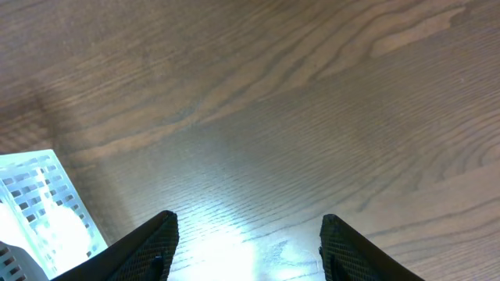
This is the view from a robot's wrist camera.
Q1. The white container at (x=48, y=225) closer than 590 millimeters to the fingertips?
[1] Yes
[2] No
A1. 1

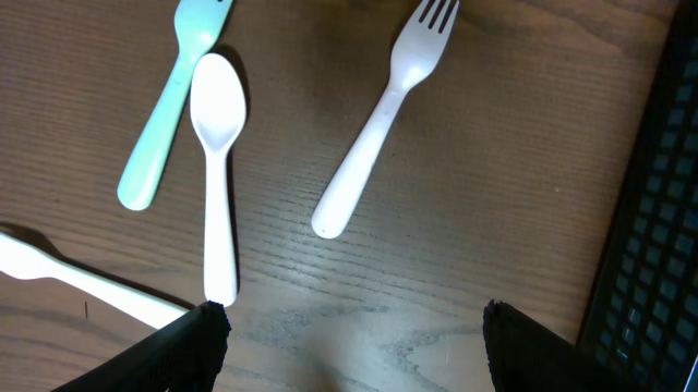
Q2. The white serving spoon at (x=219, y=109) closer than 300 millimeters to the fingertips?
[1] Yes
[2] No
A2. 1

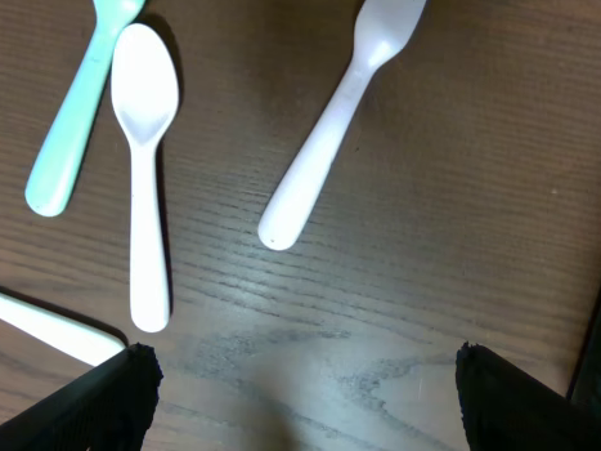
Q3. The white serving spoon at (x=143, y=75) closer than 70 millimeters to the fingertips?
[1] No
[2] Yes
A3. 1

